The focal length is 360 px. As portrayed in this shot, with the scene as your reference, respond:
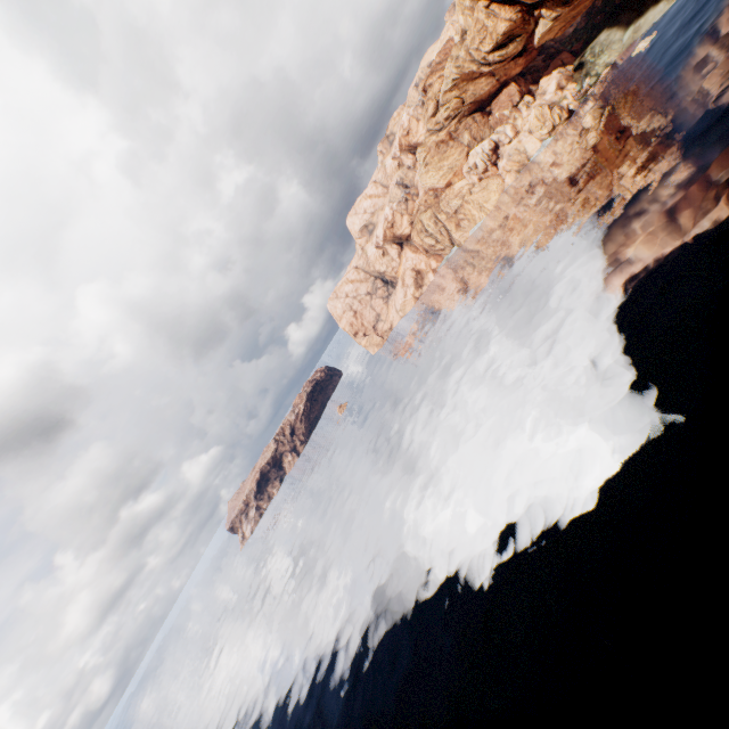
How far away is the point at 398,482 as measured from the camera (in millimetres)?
63781

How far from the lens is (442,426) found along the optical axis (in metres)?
60.4

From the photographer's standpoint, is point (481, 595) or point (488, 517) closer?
point (481, 595)

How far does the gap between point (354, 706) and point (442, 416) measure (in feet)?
129

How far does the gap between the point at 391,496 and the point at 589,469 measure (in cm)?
3749

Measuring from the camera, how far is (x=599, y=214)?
53219mm

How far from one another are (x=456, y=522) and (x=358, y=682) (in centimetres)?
2230

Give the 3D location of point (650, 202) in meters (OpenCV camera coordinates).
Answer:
(34.80, -19.72, 44.28)

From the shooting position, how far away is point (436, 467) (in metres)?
54.7

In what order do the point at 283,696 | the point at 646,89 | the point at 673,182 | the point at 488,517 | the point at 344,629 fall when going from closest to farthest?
the point at 488,517 → the point at 673,182 → the point at 344,629 → the point at 283,696 → the point at 646,89

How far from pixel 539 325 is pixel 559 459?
2262 cm

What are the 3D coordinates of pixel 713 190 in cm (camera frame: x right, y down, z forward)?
(3487, -1735, 3641)

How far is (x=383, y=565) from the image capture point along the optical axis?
5294cm

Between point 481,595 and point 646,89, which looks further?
point 646,89

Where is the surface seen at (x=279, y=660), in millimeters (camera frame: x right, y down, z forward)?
(-15555, 54181, 66812)

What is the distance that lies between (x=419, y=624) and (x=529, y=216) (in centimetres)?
7724

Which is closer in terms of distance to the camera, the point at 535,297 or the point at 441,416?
the point at 535,297

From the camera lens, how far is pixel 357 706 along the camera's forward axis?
41188 millimetres

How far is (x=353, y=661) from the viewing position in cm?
4650

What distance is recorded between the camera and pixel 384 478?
2749 inches

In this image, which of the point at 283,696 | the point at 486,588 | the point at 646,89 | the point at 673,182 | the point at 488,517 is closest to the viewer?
the point at 486,588

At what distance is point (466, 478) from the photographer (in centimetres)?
4659

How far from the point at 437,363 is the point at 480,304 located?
591 inches
